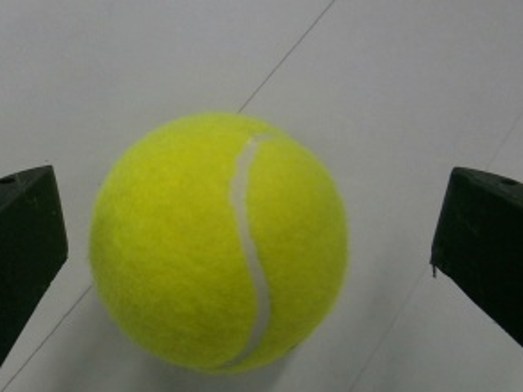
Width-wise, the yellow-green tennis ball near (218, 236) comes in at 2.3 inches.
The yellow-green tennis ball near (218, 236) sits 2.9 inches from the camera.
